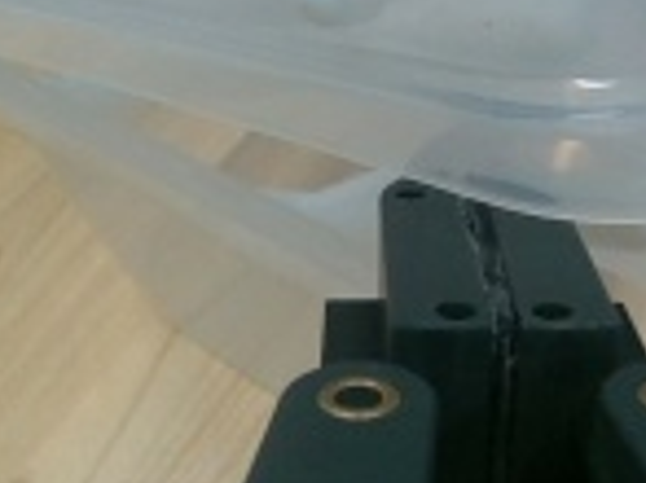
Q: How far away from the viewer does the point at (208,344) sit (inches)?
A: 9.7in
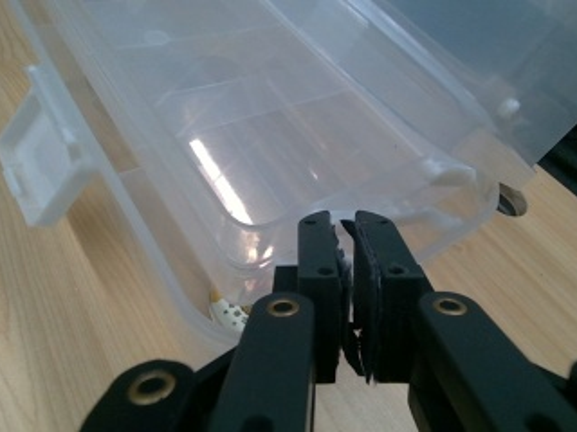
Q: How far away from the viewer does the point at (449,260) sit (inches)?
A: 12.1in
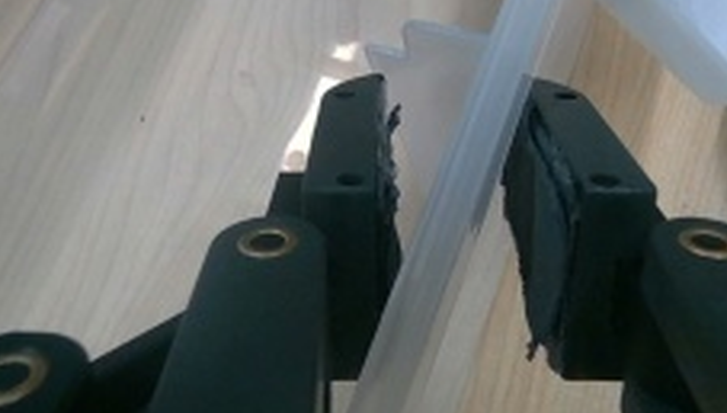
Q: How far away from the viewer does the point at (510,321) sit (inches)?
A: 6.7in
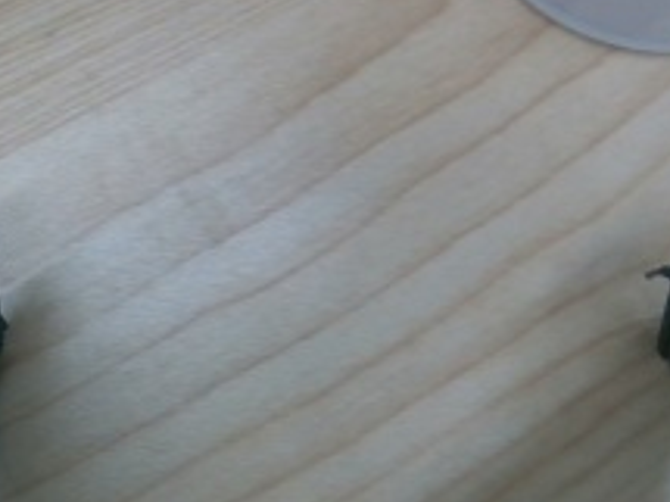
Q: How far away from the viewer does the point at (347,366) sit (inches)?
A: 3.7in
